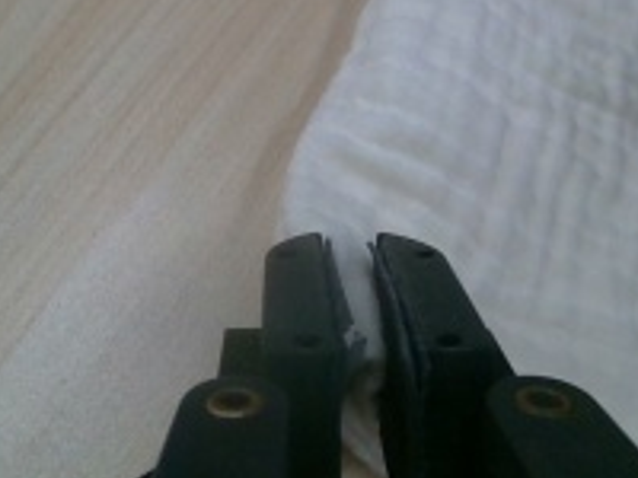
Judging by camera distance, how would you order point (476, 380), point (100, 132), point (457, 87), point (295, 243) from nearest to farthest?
1. point (476, 380)
2. point (295, 243)
3. point (100, 132)
4. point (457, 87)

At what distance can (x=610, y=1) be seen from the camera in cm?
17.7

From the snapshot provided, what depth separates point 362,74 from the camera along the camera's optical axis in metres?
0.139

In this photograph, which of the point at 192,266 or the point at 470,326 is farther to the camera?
the point at 192,266

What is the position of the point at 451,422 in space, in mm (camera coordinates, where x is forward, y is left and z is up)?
(73, -14, -19)

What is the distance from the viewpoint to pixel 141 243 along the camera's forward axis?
4.53 inches

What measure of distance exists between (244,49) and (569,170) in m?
0.069

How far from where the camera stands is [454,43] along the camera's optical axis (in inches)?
5.97

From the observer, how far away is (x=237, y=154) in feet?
0.421

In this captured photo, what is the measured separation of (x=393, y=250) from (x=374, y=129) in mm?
30

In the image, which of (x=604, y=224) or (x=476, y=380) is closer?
(x=476, y=380)

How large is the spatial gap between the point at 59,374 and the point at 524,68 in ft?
0.378

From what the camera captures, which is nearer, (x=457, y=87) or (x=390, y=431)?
(x=390, y=431)

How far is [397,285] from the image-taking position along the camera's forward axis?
85mm

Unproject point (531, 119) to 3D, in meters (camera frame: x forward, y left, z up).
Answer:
(0.144, -0.043, 0.024)

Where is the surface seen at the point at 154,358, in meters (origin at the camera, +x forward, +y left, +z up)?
(0.106, 0.026, -0.019)

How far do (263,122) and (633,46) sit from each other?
97 millimetres

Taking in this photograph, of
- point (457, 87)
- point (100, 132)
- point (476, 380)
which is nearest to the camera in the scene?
point (476, 380)

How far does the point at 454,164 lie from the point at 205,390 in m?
0.066

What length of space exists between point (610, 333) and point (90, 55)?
4.11 inches

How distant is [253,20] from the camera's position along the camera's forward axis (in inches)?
5.72

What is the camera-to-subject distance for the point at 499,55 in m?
0.154

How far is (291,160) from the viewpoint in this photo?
121 mm
